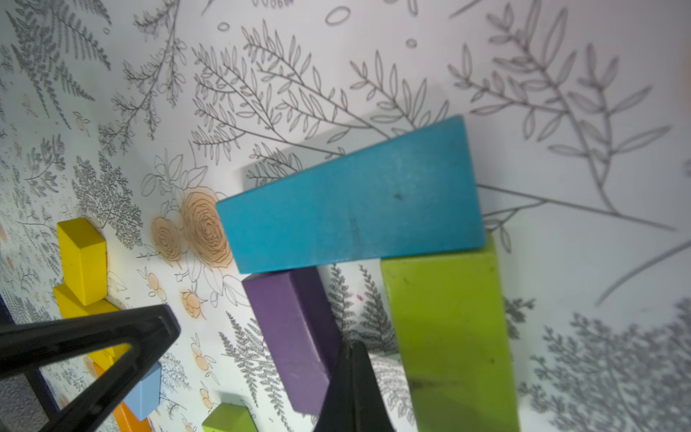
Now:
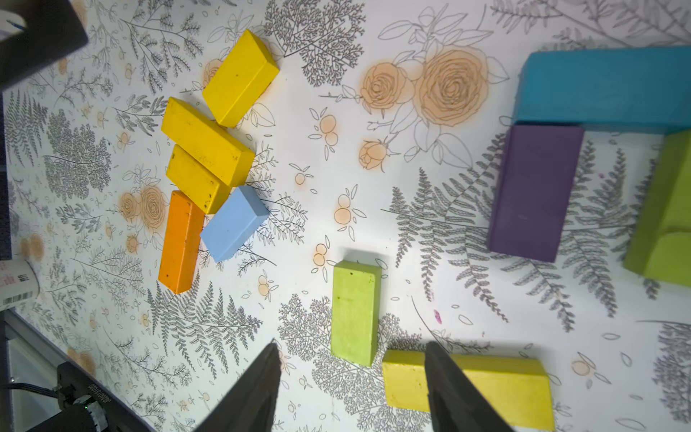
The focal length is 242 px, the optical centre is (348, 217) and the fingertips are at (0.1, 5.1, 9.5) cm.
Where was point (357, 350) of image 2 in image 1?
out of view
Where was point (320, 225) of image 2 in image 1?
[193, 372]
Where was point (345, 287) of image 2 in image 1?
out of view
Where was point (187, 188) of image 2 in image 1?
[96, 360]
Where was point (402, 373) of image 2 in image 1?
out of view
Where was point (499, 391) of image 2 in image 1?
out of view
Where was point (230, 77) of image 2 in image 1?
[69, 266]
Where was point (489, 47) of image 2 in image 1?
[212, 182]
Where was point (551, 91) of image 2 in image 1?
[247, 240]
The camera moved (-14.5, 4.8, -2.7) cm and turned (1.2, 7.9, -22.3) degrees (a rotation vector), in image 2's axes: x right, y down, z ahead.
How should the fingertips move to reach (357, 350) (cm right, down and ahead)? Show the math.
Match in image 1: out of view, so can't triangulate
Depth ≈ 16.3 cm
Right of the camera ≈ 0.6 cm
Down from the camera ≈ 8.3 cm
From the fingertips = (right, down, depth) − fingertips = (0.6, 8.3, 16.3) − (0.1, 5.1, 9.5) = (0.5, 3.2, 6.8) cm
Between the fingers? no
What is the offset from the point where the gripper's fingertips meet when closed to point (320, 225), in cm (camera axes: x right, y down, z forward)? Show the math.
Match in image 1: (193, 372)
Lens distortion: small
Corrected for the turn = (193, 372) rotated by (-1.2, -7.9, 22.3) degrees = (81, 312)
Parallax in x = 81 − 320 = -239 px
Pixels from centre = 81 − 348 = -267 px
Depth = (focal length × move right − pixels from centre × move ahead) ÷ parallax = (242 × (-14.5) − (-267) × (-2.7)) ÷ (-239) = (-3509 − 720.9) ÷ (-239) = -4229.9 ÷ (-239) = 17.7 cm
Right of the camera = (x − centre x) × depth ÷ focal length = (320 − 348) × 17.7 ÷ 242 = -2.0 cm
Down from the camera = (y − centre y) × depth ÷ focal length = (225 − 217) × 17.7 ÷ 242 = 0.6 cm
From the fingertips = (right, down, depth) − fingertips = (-2.0, 0.6, 17.7) − (0.1, 5.1, 9.5) = (-2.1, -4.5, 8.2) cm
Between the fingers? no
